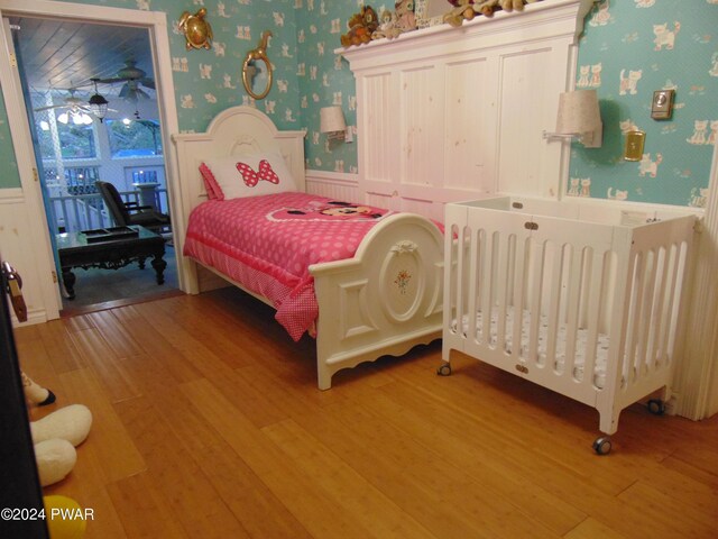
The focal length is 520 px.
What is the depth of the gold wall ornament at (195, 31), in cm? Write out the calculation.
Edge pixels: (200, 8), (200, 49)
Actual size ≈ 30.8 cm
Size in pixels = 49 - 8 = 41 px
Depth = focal length · actual size / size in pixels = 520 · 30.8 / 41 = 390.6 cm
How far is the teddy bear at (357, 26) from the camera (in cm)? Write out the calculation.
Edge pixels: (368, 5), (348, 47)
Actual size ≈ 32.6 cm
Size in pixels = √((368 - 348)² + (47 - 5)²) = 47 px
Depth = focal length · actual size / size in pixels = 520 · 32.6 / 47 = 360.7 cm
